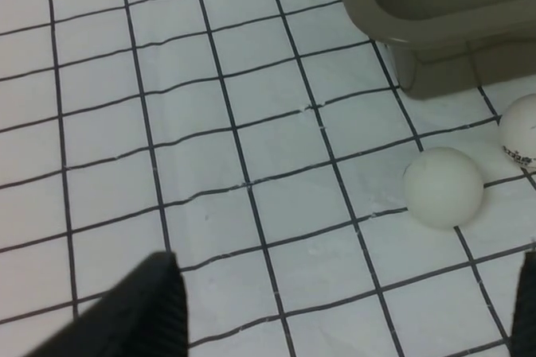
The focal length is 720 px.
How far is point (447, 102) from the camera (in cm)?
41.5
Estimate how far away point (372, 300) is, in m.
0.347
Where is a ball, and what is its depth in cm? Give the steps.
Location: (443, 180)
Endpoints: (443, 147), (443, 228)
Size in the image = 228 - 147 = 81 px
Real size ~ 4.0 cm
Depth = focal length * real size / size in the image = 720 * 4.0 / 81 = 35.6 cm
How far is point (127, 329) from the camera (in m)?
0.091
